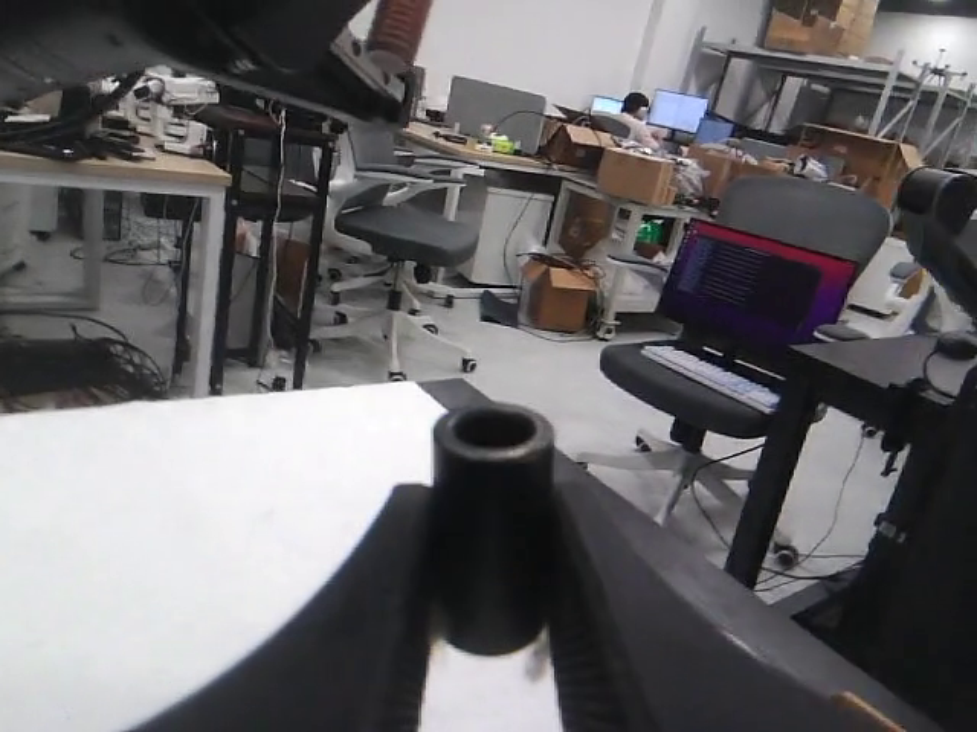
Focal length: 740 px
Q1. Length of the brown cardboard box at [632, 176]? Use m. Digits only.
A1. 0.35

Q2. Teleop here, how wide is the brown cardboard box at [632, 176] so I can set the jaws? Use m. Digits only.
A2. 0.21

